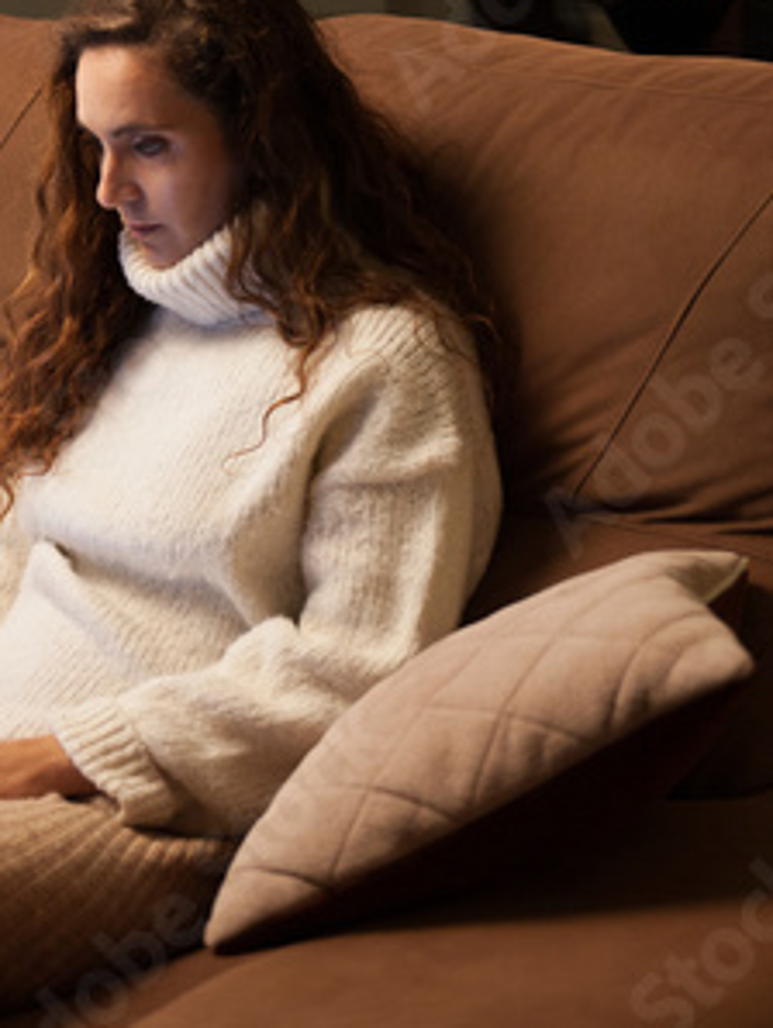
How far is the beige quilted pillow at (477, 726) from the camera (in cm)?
122.7
